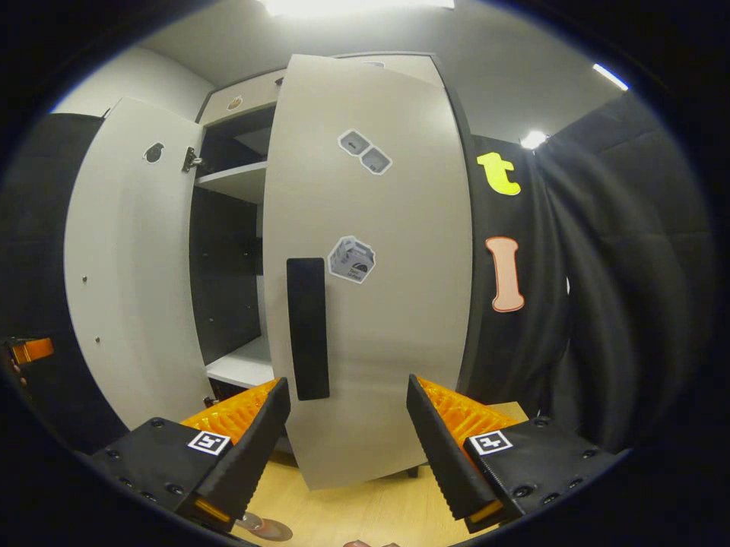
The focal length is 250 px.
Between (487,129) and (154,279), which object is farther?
(487,129)

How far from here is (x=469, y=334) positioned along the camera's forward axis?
0.978 ft

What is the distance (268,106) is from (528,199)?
98.2cm

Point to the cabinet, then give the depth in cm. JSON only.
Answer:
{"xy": [242, 106], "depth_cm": 31.4}

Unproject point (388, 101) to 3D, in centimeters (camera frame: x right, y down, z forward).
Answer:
(4.0, -29.1, 27.5)

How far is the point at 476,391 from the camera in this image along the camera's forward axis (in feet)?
2.451

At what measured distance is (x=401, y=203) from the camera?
0.287m

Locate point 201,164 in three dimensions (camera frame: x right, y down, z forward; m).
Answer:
(-0.308, -0.243, 0.345)

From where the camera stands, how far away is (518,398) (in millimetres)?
710

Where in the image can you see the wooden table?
[363, 509]

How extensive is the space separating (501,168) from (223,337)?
1.207m

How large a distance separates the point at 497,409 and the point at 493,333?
1.089 ft

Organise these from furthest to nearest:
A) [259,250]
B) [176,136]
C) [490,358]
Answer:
1. [490,358]
2. [259,250]
3. [176,136]

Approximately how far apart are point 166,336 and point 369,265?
363 mm

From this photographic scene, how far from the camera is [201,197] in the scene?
1.211 feet

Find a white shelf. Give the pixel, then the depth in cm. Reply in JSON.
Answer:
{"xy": [237, 368], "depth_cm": 41.0}

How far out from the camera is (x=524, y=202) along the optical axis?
804 mm

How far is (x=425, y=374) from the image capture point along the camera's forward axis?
300 mm

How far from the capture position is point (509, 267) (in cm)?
76.7

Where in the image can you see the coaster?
[267, 529]

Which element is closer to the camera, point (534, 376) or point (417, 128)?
point (417, 128)
